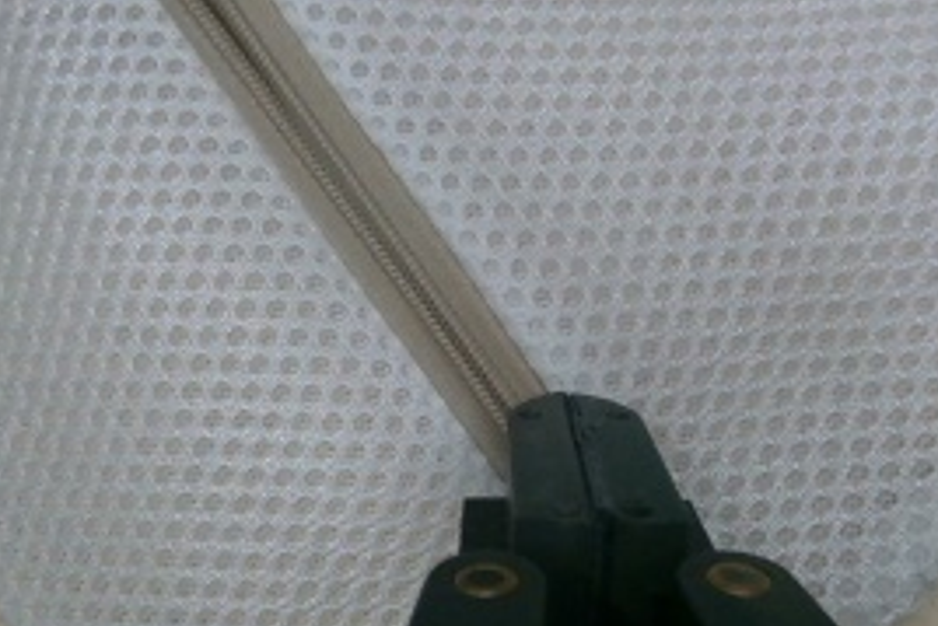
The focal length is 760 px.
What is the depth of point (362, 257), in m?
0.12
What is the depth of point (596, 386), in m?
0.11
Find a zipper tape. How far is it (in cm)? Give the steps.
Location: (358, 222)
Edges: (330, 237), (404, 185)
Size in pixels = √((404 − 330)² + (237 − 185)²) = 90 px
True size ≈ 1.5 cm
Distance = focal length × true size ÷ size in pixels = 760 × 1.5 ÷ 90 = 12.7 cm
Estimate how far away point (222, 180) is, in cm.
12.5
